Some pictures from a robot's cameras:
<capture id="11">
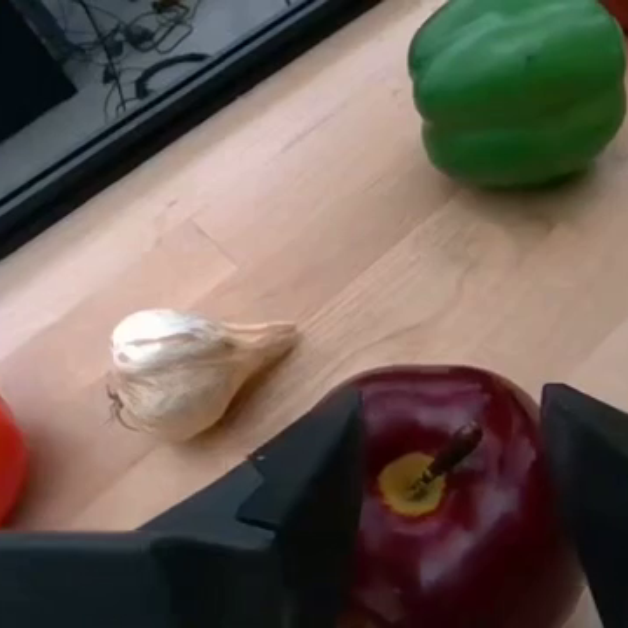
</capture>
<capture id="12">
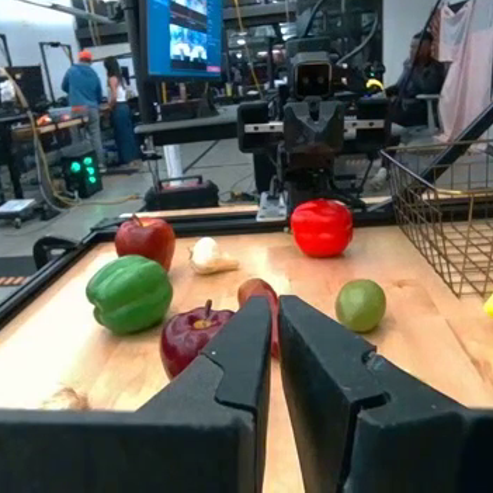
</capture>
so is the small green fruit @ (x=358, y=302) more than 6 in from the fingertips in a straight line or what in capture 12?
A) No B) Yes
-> B) Yes
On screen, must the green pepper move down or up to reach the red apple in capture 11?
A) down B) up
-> A) down
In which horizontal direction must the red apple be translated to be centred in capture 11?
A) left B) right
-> A) left
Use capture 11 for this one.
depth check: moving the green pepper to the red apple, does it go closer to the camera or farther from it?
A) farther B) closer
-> B) closer
